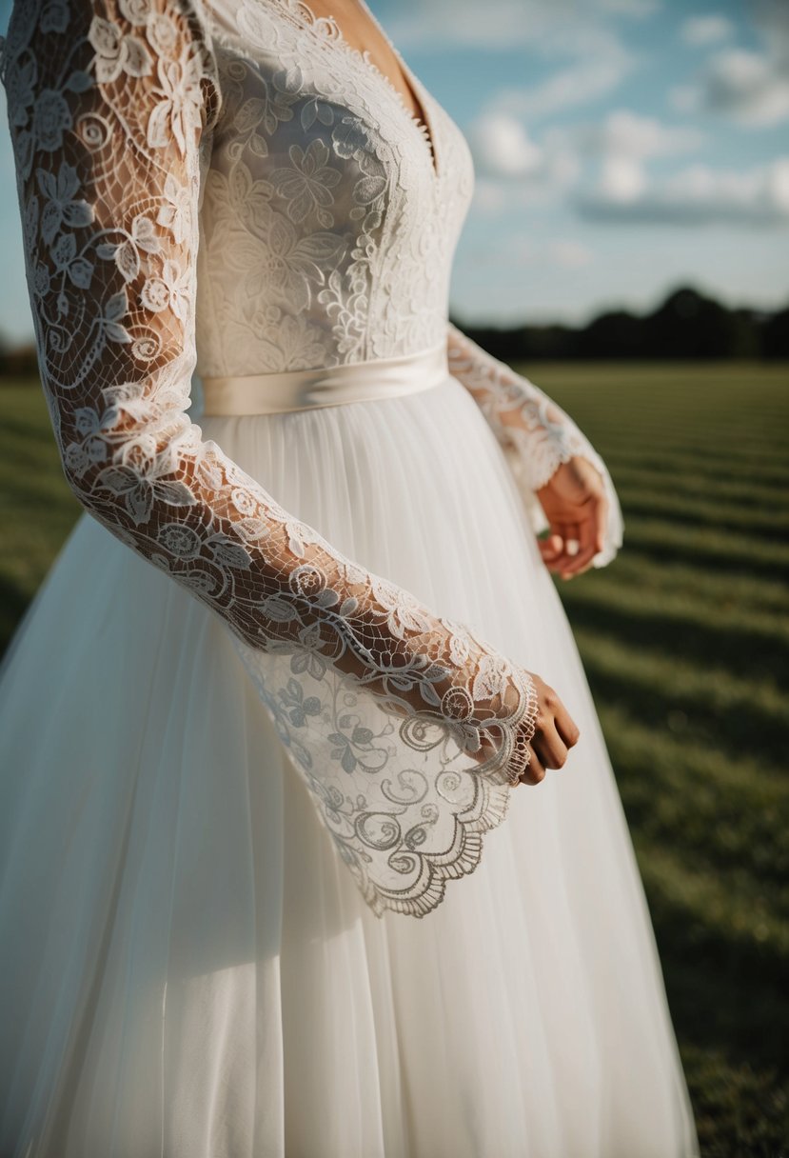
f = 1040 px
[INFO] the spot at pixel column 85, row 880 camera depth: 1011 mm
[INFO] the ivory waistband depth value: 1048 mm
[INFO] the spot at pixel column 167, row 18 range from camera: 851 mm
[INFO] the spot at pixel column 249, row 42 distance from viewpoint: 907 mm
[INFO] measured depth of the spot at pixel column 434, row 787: 946 mm
